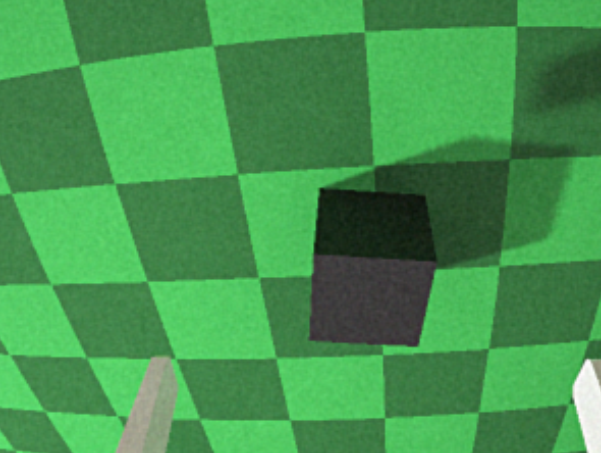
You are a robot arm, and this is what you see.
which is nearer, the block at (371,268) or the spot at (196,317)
That would be the block at (371,268).
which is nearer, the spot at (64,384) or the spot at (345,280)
That would be the spot at (345,280).
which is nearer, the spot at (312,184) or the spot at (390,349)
That would be the spot at (312,184).
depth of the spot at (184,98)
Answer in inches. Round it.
About 6 inches.
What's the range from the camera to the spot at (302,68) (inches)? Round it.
I'd say 5 inches.
